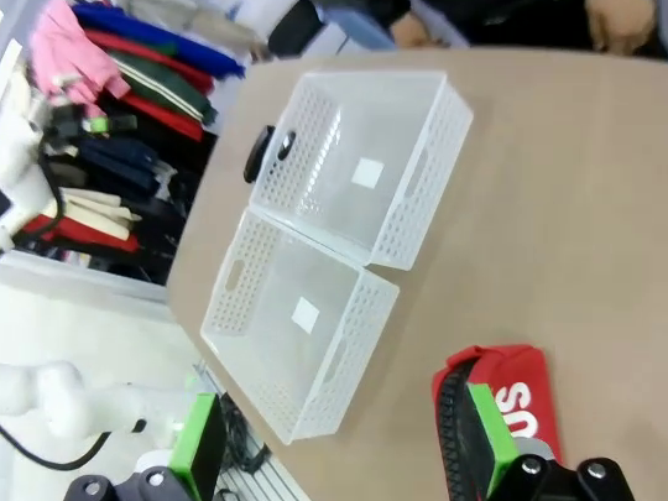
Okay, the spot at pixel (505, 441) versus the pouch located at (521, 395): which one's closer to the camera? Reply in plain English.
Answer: The spot at pixel (505, 441).
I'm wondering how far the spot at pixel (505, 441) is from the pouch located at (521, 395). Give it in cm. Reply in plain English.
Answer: Just about 25.5 centimeters.
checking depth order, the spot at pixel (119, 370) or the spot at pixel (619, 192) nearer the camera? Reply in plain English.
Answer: I'd say the spot at pixel (619, 192).
